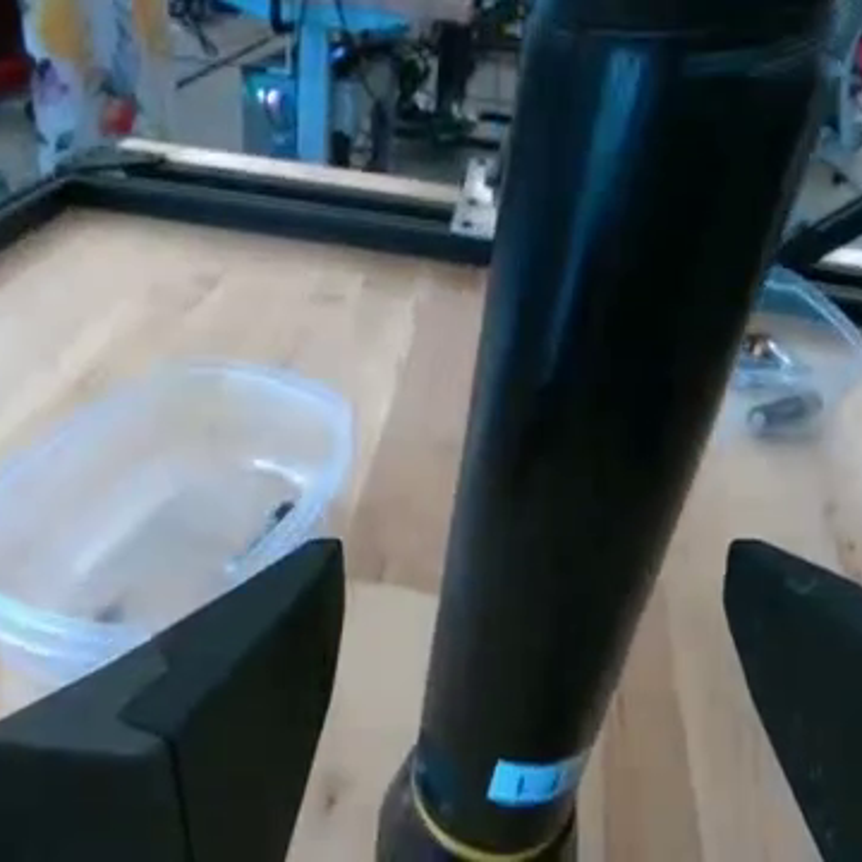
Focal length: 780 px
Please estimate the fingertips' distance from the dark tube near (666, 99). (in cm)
6.3 cm.

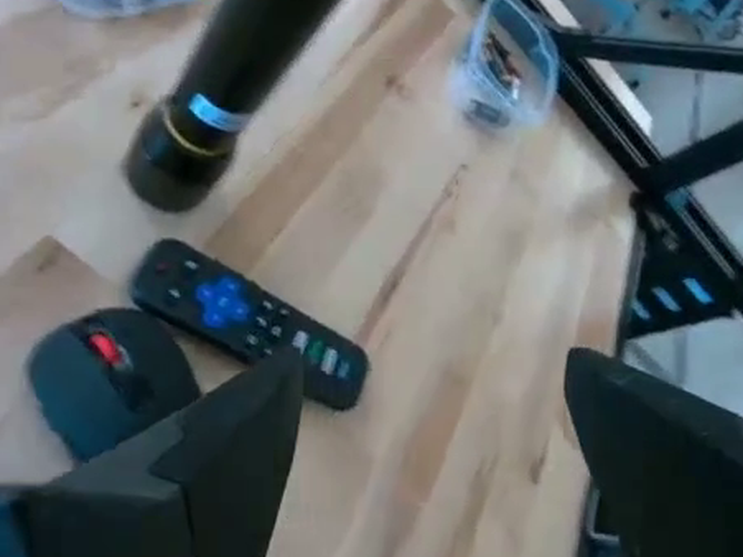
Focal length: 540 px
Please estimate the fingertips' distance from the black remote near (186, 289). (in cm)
19.9 cm.

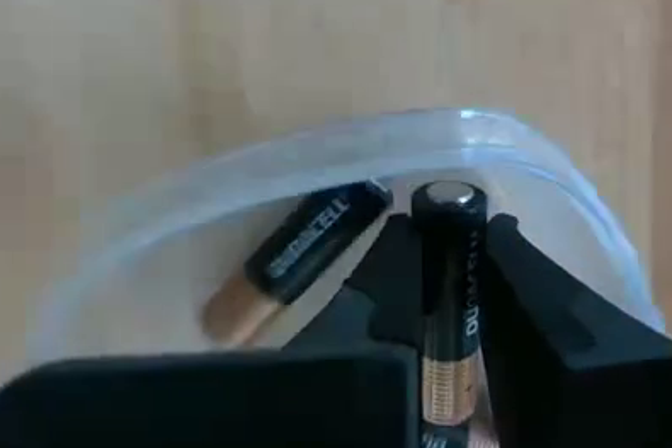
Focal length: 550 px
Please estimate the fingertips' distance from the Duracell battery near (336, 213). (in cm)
2.6 cm.

